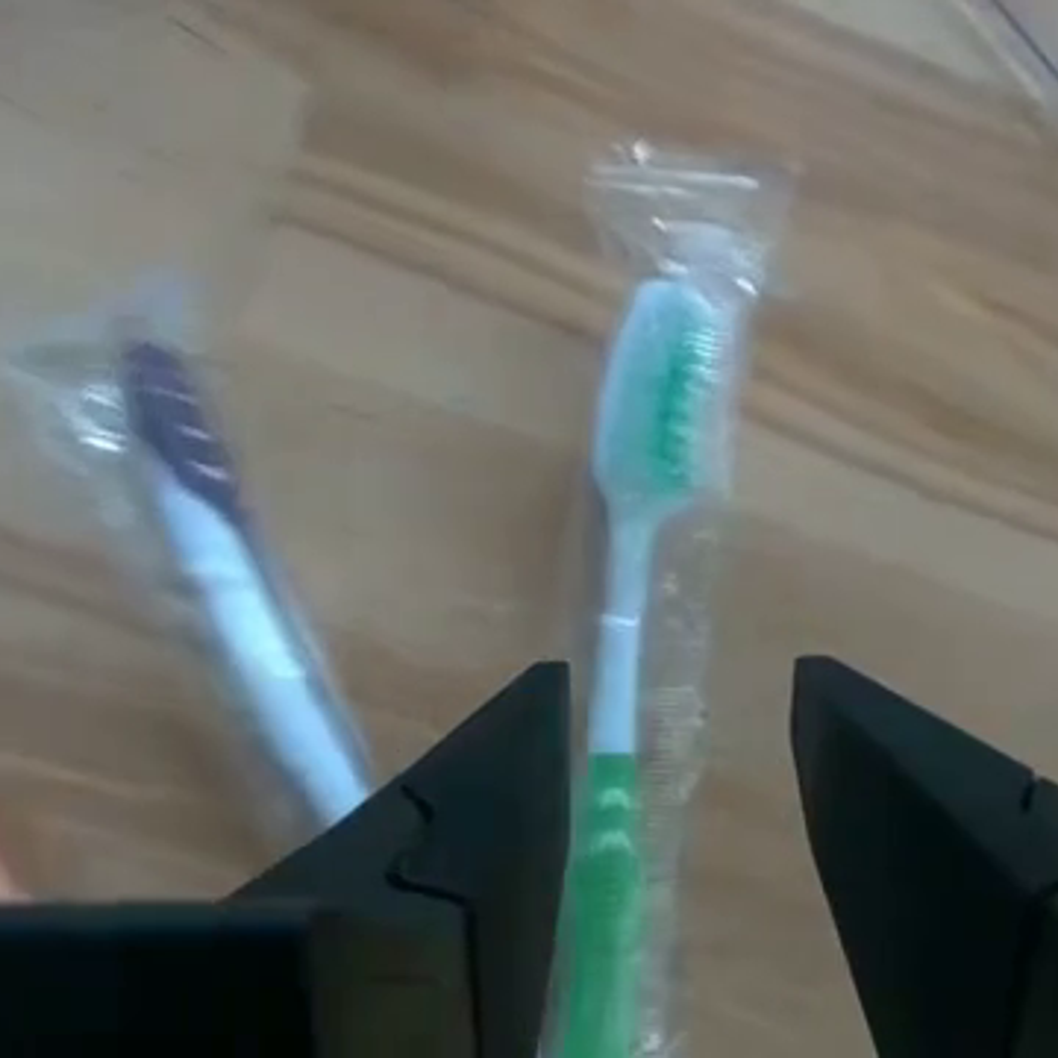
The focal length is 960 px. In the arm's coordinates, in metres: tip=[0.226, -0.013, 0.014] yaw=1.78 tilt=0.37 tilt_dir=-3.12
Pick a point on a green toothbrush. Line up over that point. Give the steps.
Green toothbrush: pixel (633, 636)
Where the gripper would land: (668, 658)
Error right in the picture ≈ -0.005 m
Error up in the picture ≈ 0.003 m
Picture right, in the arm's axes = (cos(yaw), sin(yaw)) = (cos(1.78), sin(1.78)) = (-0.208, 0.978)
Picture up, in the arm's axes = (-sin(yaw), cos(yaw)) = (-0.978, -0.208)
Move = error right × picture right + error up × picture up = -0.005 × (-0.208, 0.978) + 0.003 × (-0.978, -0.208) = (-0.002, -0.006) m
Goal = tip + move = (0.226, -0.013) + (-0.002, -0.006) = (0.224, -0.019) m
Distance to move = √((-0.002)² + (-0.006)²) = 0.006 m
Lined up already (within 0.02 m)? 0.006 < 0.02, so yes
